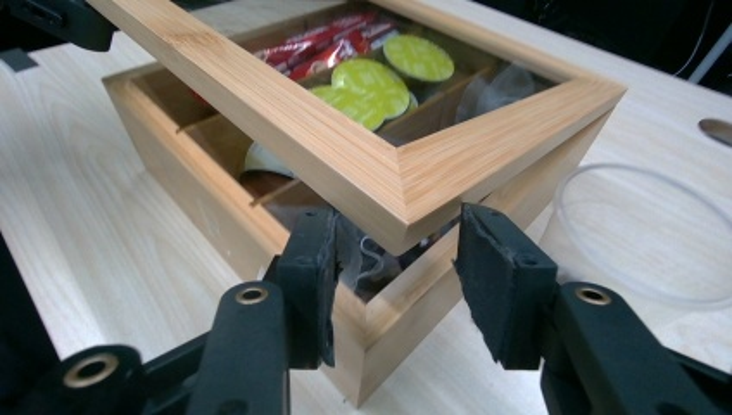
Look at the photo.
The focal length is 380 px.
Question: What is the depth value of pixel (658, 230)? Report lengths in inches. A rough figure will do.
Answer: Roughly 7 inches.

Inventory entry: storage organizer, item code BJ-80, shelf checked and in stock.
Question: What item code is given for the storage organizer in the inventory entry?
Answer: The item code is BJ-80.

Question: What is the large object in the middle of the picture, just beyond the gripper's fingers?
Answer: It is a wooden box with compartments and a see-through lid that is partly open.

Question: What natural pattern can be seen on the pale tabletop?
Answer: Woodgrain

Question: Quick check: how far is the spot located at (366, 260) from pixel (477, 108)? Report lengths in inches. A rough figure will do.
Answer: My estimate is 5 inches.

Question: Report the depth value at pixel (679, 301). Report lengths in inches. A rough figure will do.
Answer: About 5 inches.

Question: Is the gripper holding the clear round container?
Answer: No, the clear round container is off to the right, outside the gripper's fingers.

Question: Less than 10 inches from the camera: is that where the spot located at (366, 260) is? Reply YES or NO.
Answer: YES

